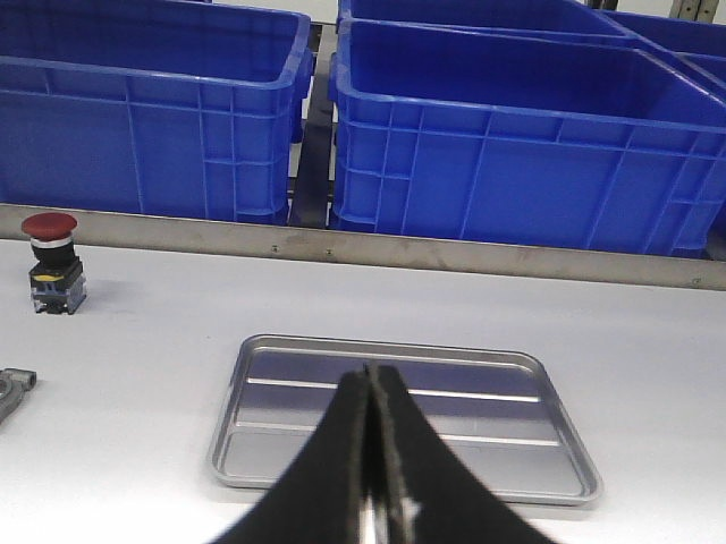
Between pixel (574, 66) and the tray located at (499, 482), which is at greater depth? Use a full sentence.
Between pixel (574, 66) and the tray located at (499, 482), the object deeper in the scene is pixel (574, 66).

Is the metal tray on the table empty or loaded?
It looks empty.

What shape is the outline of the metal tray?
It's a rectangle with rounded corners.

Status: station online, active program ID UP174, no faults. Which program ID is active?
UP174

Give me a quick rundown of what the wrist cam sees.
A white work surface with a shallow grey metal tray in the middle and large blue plastic bins lined up behind a rail at the back. On the left there's a small dark device with a red top, plus part of a grey metal object at the edge. A dark, blurry part of the gripper sticks up from the bottom.

